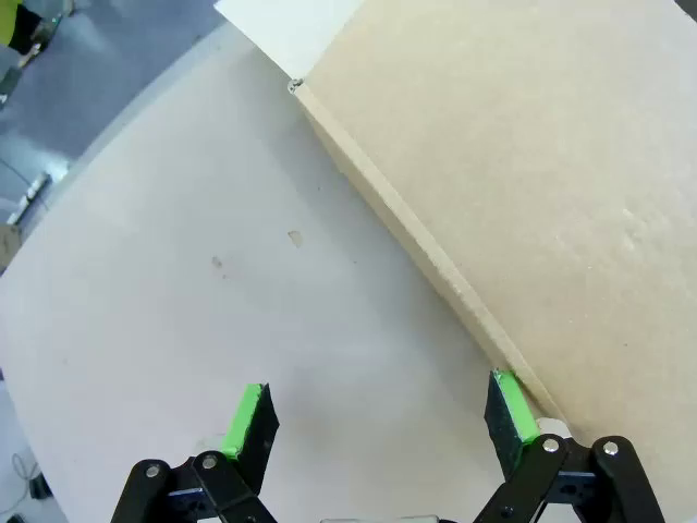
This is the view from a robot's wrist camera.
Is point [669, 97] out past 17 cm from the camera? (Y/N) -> N.
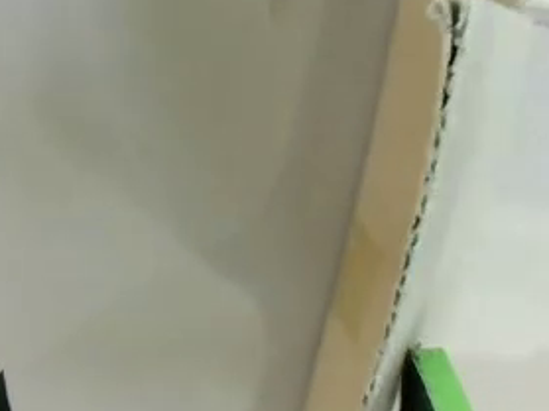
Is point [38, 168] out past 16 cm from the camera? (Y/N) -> Y.
